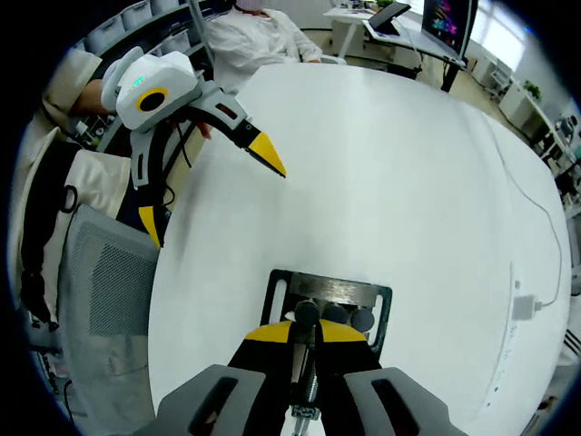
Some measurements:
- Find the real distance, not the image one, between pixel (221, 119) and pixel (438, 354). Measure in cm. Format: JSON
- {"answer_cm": 35.7}
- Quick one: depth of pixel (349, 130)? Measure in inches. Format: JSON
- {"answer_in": 10.5}
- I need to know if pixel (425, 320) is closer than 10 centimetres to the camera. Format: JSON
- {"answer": false}
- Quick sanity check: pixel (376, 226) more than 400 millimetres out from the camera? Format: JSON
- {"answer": false}
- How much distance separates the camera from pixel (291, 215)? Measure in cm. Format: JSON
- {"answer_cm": 23.0}
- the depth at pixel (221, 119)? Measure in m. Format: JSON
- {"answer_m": 0.141}
